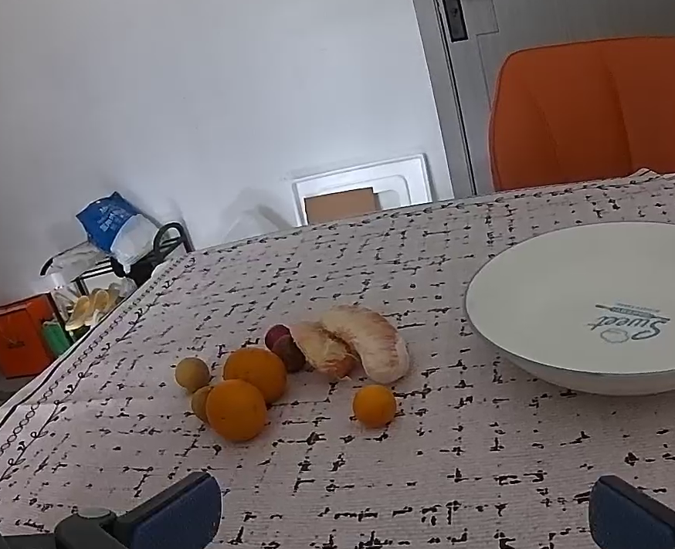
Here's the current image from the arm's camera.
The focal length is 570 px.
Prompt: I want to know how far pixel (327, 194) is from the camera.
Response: It's about 198.8 centimetres away.

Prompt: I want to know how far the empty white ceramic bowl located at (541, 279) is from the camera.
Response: It's about 40.2 centimetres away.

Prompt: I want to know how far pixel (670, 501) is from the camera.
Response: It's about 21.4 centimetres away.

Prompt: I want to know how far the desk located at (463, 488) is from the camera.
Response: It's about 26.5 centimetres away.

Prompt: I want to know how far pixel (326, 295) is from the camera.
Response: It's about 50.8 centimetres away.

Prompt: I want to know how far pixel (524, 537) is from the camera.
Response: It's about 22.6 centimetres away.

